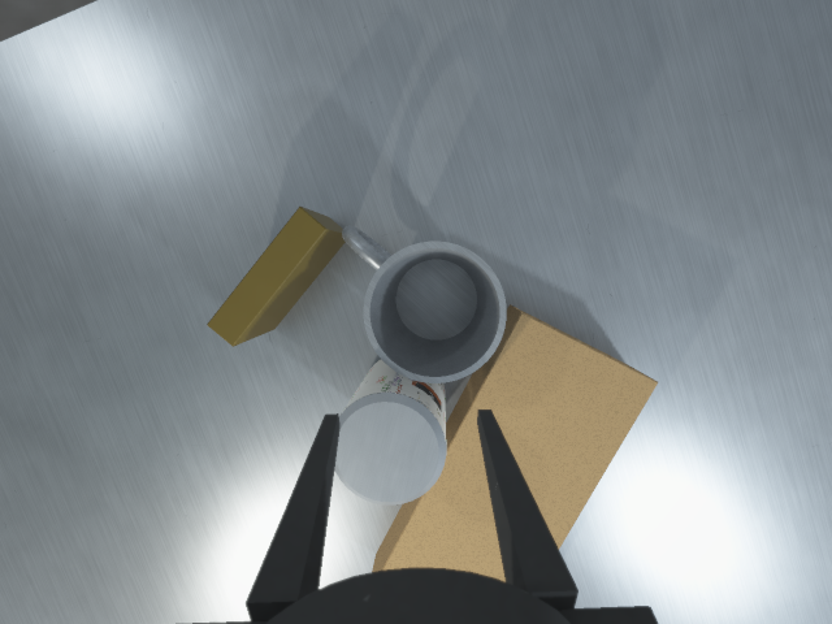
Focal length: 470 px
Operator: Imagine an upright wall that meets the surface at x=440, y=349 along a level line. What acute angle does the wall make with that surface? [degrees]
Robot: 5°.
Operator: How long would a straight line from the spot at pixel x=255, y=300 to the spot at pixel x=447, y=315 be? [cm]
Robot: 14.3 cm.
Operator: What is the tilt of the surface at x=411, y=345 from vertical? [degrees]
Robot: 4°.
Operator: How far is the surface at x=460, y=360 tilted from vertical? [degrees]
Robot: 4°.
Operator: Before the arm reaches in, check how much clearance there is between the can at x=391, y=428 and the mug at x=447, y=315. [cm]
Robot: 0.5 cm.
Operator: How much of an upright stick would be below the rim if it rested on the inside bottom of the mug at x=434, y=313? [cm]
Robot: 9.1 cm.
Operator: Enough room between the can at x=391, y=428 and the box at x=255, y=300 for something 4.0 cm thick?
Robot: Yep.
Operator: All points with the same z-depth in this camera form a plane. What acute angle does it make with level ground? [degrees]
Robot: 7°.
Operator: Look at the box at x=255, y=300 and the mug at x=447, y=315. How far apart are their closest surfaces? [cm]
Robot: 0.6 cm.
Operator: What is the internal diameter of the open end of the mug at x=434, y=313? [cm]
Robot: 7.6 cm.
